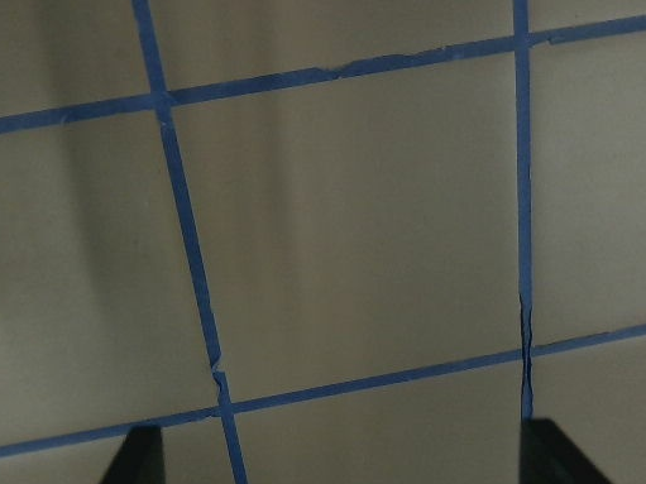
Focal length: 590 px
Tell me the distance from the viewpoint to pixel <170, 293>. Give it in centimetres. 41 centimetres
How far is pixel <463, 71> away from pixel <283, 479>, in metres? 0.34 metres
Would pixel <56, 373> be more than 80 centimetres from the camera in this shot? no
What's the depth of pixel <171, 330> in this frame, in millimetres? 418 millimetres
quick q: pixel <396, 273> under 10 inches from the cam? no
